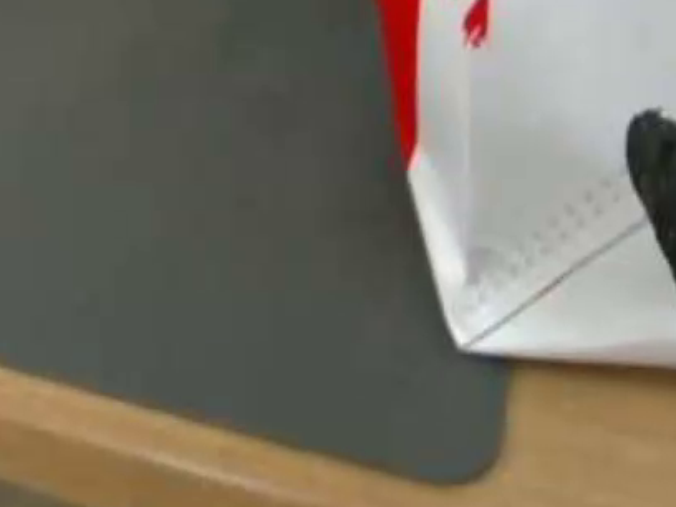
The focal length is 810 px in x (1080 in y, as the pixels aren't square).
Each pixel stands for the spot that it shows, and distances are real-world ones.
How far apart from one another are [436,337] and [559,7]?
86 millimetres

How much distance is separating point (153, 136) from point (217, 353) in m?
0.107

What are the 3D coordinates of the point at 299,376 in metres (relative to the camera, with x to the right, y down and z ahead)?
(-0.012, 0.027, 0.244)

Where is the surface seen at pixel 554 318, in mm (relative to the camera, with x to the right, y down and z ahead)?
(55, 12, 220)

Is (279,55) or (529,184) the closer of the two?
(529,184)

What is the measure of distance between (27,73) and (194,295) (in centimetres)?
16.4

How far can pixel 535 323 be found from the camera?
0.730 feet

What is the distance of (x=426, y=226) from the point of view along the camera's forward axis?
23.5 centimetres

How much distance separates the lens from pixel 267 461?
224mm

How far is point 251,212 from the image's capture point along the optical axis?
0.297m

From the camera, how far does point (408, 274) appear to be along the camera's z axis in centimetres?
27.2

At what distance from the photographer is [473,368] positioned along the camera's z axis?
0.239 meters

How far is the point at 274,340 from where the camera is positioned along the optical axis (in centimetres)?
25.4

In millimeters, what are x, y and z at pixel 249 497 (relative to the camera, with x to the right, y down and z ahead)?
(-24, 48, 219)

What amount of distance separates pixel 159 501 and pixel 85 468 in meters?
0.025

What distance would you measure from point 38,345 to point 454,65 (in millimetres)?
146

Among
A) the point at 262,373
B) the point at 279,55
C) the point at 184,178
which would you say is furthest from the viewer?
the point at 279,55

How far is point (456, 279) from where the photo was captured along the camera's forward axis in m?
0.230

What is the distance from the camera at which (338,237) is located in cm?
28.6

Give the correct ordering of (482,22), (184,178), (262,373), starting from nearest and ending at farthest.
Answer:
(482,22) → (262,373) → (184,178)

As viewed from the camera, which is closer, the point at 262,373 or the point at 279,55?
the point at 262,373

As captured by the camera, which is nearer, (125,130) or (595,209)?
(595,209)

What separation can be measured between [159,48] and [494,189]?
0.720 feet
